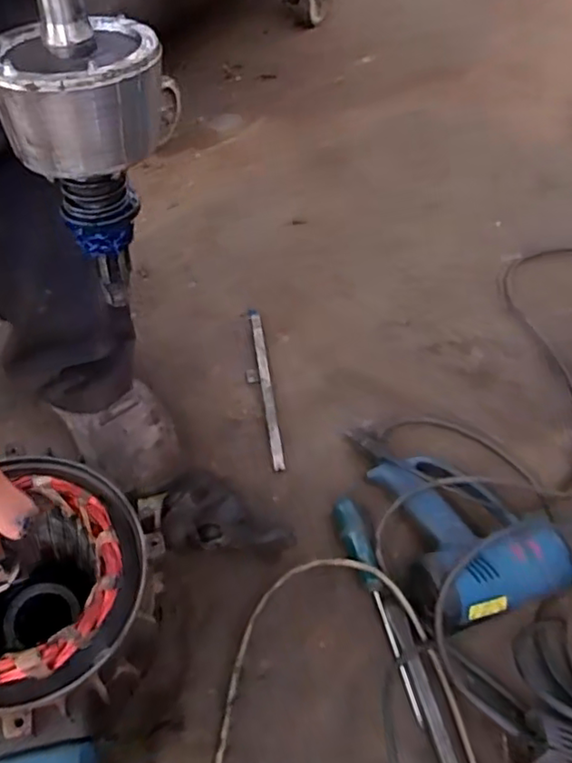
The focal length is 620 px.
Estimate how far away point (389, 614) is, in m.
0.62
